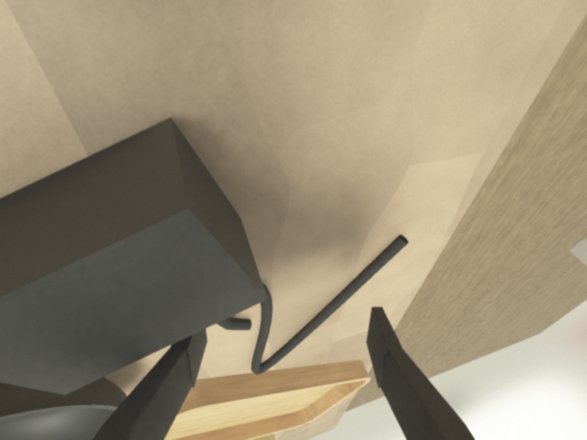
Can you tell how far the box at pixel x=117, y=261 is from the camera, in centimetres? About 6.9 cm from the camera.
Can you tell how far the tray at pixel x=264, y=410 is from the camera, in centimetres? About 32.9 cm from the camera.
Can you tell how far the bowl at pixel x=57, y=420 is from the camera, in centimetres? About 17.9 cm from the camera.
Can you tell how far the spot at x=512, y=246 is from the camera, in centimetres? About 202.0 cm from the camera.
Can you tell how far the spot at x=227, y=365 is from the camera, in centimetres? About 22.4 cm from the camera.
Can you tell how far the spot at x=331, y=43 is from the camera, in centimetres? About 8.9 cm from the camera.
